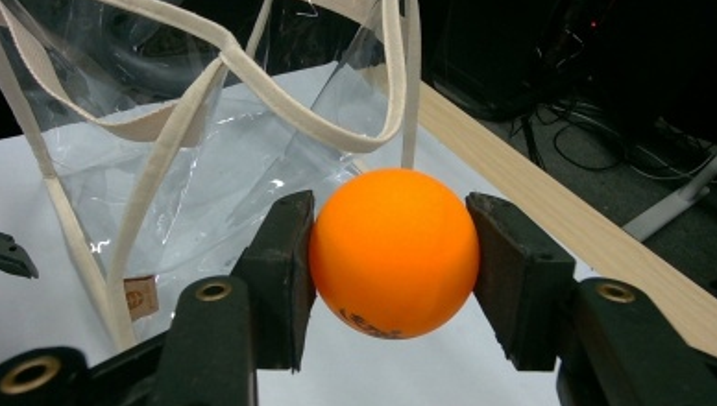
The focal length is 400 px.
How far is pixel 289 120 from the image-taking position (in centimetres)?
17.2

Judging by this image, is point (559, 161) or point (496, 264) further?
point (559, 161)

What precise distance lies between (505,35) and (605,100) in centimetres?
54.6

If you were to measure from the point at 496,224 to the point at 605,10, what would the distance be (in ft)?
6.42

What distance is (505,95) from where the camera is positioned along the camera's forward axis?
160.4cm

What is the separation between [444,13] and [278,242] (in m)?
1.54

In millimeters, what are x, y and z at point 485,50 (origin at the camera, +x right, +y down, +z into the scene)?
(489, -589, 1543)

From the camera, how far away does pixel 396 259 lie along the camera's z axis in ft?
0.25

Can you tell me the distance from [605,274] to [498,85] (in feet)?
4.53

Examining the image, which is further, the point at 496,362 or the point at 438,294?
the point at 496,362

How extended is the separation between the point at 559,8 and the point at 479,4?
14.03 inches

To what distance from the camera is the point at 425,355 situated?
0.28 metres

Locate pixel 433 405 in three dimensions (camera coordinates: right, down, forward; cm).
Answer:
(4.9, 13.2, 26.1)

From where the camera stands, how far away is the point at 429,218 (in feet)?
0.27

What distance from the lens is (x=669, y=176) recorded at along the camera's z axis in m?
1.47

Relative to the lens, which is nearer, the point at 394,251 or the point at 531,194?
the point at 394,251

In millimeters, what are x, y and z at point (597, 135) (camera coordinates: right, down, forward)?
(988, -278, 1646)

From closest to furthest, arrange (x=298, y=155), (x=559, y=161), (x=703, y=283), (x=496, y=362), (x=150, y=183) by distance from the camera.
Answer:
1. (x=150, y=183)
2. (x=496, y=362)
3. (x=298, y=155)
4. (x=703, y=283)
5. (x=559, y=161)

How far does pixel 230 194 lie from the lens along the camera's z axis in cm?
36.9

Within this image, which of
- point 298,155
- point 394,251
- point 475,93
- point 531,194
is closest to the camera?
point 394,251

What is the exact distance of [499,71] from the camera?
155.9cm

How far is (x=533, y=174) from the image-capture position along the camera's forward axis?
467 mm

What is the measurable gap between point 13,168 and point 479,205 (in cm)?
43.2
